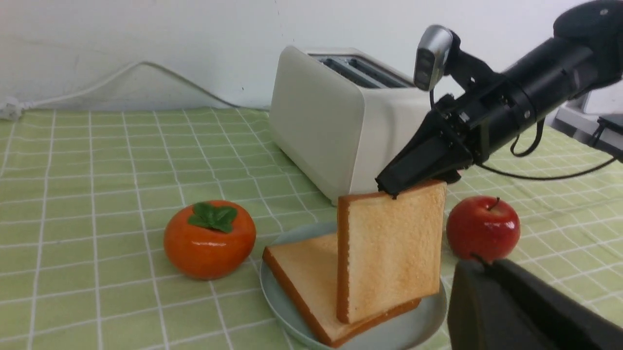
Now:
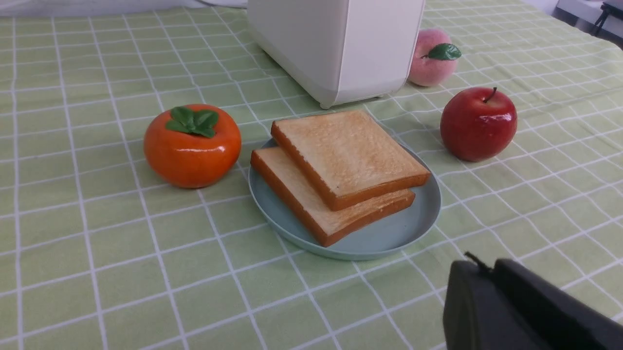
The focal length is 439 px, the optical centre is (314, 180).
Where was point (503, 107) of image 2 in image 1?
[506, 216]
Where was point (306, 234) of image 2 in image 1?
[313, 332]
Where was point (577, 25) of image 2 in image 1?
[575, 136]
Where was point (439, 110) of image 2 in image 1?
[445, 212]
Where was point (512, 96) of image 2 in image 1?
[515, 201]
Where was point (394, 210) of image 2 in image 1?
[401, 312]
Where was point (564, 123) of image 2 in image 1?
[567, 231]
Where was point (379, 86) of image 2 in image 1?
hidden
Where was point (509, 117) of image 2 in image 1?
[512, 225]
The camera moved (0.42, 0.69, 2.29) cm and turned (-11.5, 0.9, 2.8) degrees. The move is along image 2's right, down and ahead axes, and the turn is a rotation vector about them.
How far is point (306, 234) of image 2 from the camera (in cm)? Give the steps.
Same point in image 1: (313, 332)
Lens distortion: small
Without the rotation = (313, 332) rotated by (11.5, -0.9, -2.8) degrees = (311, 239)
Shift in x = 311 - 306 = 5 px, too small to triangulate
Depth by eye ≈ 37.7 cm
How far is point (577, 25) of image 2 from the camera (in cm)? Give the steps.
Same point in image 1: (575, 136)
Lens distortion: small
Without the rotation = (575, 136) rotated by (11.5, -0.9, -2.8) degrees = (572, 32)
Shift in y = 32 - 25 = 7 px, too small to triangulate
Depth by eye ≈ 120.8 cm
